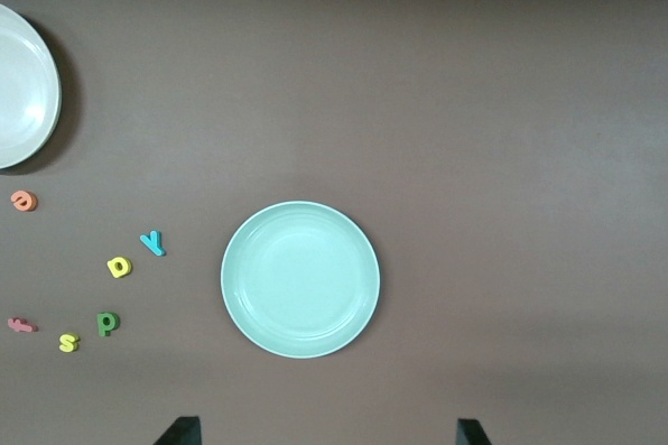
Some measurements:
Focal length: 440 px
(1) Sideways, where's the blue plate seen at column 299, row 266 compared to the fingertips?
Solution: Close to 2.6 in left.
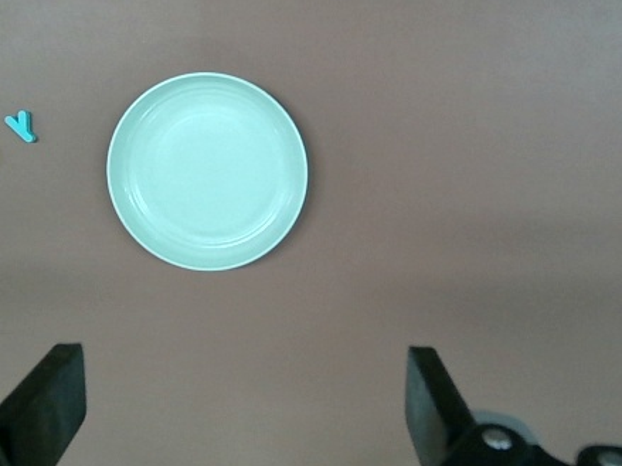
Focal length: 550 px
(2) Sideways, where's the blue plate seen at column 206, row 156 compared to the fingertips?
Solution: Close to 2.7 in left.
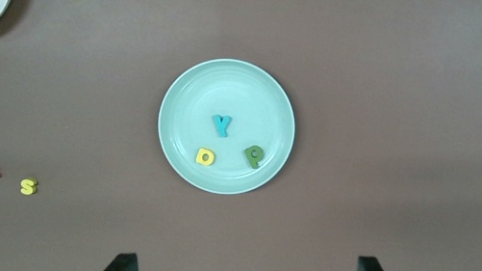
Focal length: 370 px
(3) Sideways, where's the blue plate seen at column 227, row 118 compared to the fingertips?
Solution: Close to 2.3 in left.
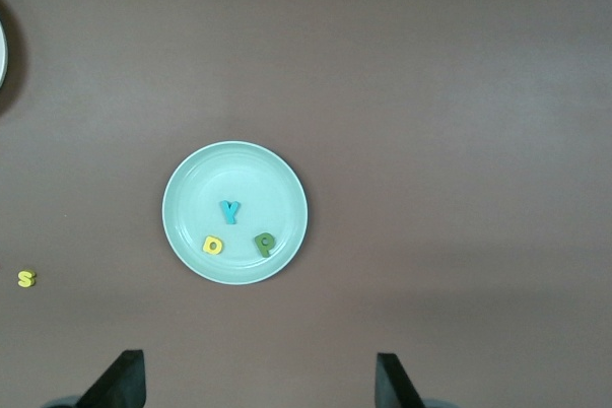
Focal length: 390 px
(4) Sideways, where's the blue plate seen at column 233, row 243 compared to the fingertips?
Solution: Close to 2.6 in left.
